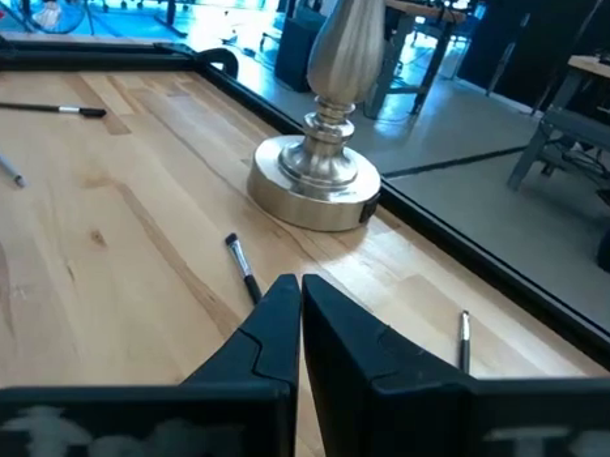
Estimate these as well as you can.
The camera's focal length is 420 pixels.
**Question:** Give me the range from the camera to the point at <587, 119>. I need it in cm.
**Answer:** I'd say 244.8 centimeters.

**Question:** Give me the range from the camera to the point at <123, 28>. I need it in cm.
**Answer:** I'd say 355.4 centimeters.

**Question:** Give me the range from the camera to the point at <146, 227>. I need it in cm.
**Answer:** I'd say 32.9 centimeters.

**Question:** Give me the range from the camera to the point at <358, 233>. I need it in cm.
**Answer:** I'd say 40.2 centimeters.

**Question:** Give me the range from the camera to the point at <120, 226>. I need it in cm.
**Answer:** I'd say 32.2 centimeters.

**Question:** Give me the range from the camera to the point at <460, 295>. I need it in cm.
**Answer:** I'd say 36.3 centimeters.

**Question:** depth from camera for the point at <383, 247>
I need it in cm.
**Answer:** Maybe 39.2 centimeters.

